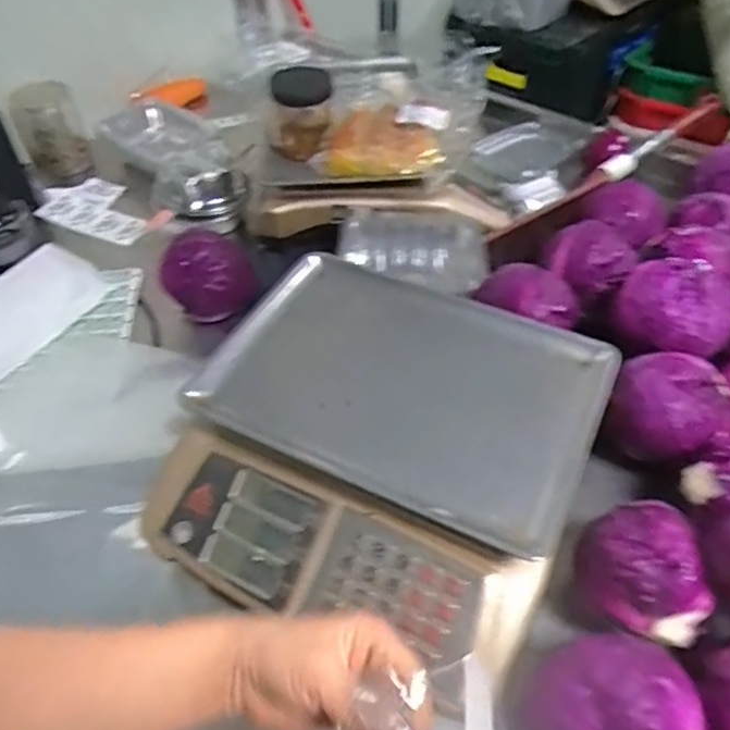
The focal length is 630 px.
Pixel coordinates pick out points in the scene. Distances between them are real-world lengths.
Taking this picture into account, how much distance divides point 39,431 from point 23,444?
0.020 metres

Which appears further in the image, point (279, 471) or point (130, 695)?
point (279, 471)

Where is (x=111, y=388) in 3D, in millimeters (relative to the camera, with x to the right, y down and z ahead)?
(-280, 26, 694)

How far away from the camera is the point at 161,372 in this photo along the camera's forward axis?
713 mm

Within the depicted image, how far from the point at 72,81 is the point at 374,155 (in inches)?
21.03

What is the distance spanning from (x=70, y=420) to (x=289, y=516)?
28.7cm

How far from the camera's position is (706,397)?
56.4 centimetres

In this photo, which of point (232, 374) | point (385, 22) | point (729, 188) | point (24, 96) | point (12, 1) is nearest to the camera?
point (232, 374)

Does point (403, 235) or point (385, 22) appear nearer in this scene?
point (403, 235)

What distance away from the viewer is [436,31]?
176.4 centimetres

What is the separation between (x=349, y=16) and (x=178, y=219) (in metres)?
0.985

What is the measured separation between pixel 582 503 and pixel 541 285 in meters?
0.229

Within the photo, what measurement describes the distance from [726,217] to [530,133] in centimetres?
36.5

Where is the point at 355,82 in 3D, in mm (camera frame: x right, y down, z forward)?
(-14, -412, 917)

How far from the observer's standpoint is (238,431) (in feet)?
1.842

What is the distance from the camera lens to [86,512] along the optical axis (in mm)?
611

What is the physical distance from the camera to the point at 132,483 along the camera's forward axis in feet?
2.030

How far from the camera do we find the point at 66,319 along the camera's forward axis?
0.759 meters

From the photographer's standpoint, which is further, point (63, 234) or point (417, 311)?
point (63, 234)

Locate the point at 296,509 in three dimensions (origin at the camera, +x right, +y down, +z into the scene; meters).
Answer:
(-0.059, 0.124, 0.537)

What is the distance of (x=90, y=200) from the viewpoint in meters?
0.950

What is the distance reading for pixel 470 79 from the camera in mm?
776

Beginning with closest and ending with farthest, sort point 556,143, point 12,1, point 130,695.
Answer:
1. point 130,695
2. point 12,1
3. point 556,143
